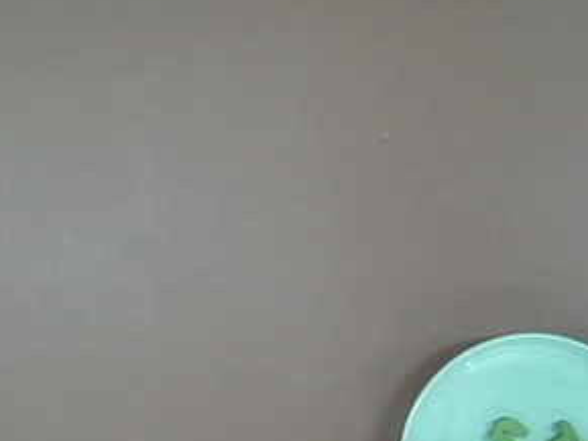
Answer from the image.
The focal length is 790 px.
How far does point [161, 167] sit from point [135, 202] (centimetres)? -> 3.4 centimeters
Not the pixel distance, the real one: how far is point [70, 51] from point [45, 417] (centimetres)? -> 29.1 centimeters
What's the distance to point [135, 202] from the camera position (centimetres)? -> 63.3 centimeters
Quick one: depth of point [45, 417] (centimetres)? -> 61.9 centimeters
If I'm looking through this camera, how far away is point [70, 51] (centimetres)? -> 64.6 centimeters
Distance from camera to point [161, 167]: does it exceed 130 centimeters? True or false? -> False
